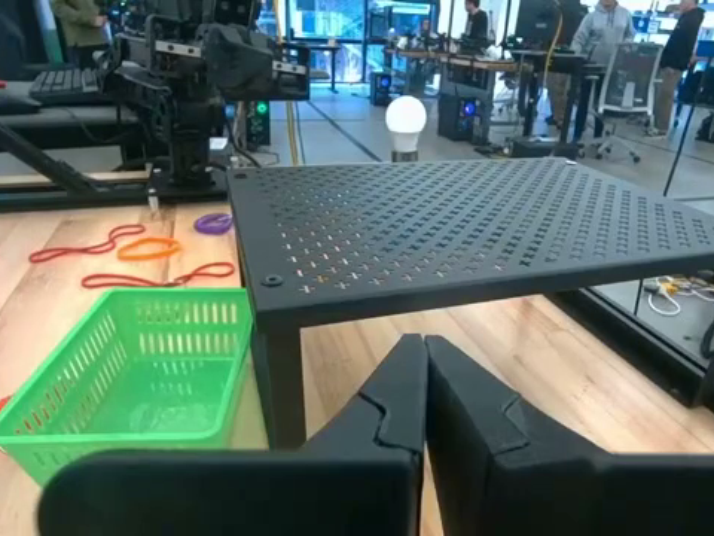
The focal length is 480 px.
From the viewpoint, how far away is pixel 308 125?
4.80 meters

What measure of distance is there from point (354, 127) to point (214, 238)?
440.7cm

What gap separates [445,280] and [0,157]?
989mm

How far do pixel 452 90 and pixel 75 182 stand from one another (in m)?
4.53

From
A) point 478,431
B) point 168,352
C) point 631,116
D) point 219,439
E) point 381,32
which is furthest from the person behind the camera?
point 381,32

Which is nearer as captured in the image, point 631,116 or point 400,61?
point 631,116

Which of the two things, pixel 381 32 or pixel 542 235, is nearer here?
pixel 542 235

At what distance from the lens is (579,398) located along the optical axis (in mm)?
352

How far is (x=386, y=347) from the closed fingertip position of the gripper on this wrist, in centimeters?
30.2

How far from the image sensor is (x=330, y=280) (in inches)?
8.70

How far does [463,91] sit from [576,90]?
112.4 centimetres

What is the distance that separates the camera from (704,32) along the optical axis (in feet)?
12.55

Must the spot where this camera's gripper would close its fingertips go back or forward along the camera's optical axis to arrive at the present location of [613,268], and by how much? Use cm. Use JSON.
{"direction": "forward", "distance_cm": 13.6}

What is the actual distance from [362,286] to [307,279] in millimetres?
26

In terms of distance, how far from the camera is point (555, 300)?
48.2 centimetres

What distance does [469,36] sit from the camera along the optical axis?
4341mm

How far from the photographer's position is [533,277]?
0.760 feet

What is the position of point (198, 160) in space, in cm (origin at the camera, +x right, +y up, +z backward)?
(-22.5, 15.4, -70.3)

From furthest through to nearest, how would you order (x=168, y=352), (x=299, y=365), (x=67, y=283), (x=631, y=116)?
(x=631, y=116), (x=67, y=283), (x=168, y=352), (x=299, y=365)

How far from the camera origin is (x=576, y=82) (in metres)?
3.81

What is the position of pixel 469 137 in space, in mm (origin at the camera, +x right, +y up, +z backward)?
(1134, 1307, -4798)

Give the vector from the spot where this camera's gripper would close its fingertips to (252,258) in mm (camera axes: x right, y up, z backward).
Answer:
(-68, 24, -132)

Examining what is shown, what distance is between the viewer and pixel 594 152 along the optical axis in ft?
14.42

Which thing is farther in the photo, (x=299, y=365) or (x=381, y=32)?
(x=381, y=32)

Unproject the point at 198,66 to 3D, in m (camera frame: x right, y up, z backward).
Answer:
(-0.175, 0.223, -0.544)

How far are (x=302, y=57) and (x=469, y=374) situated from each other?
59.4cm

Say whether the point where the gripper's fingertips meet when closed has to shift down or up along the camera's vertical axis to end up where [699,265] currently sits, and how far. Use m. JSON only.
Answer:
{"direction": "up", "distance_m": 0.020}
